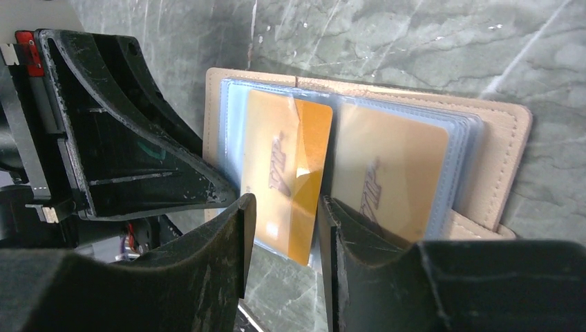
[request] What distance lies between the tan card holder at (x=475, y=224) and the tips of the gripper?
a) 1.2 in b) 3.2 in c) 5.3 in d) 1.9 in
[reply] b)
